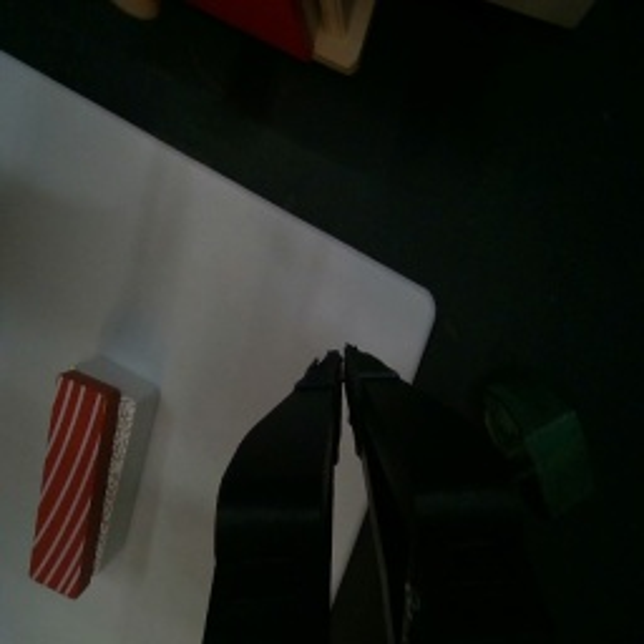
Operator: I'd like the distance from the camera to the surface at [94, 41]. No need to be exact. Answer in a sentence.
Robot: It's about 196 millimeters away.
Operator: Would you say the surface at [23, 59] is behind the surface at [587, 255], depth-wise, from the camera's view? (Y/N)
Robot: Y
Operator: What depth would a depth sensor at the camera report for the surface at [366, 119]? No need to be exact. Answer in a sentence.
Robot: The surface at [366, 119] sits about 177 millimeters away.
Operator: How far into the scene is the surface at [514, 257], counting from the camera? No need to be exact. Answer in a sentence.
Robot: I'd say 170 millimeters.
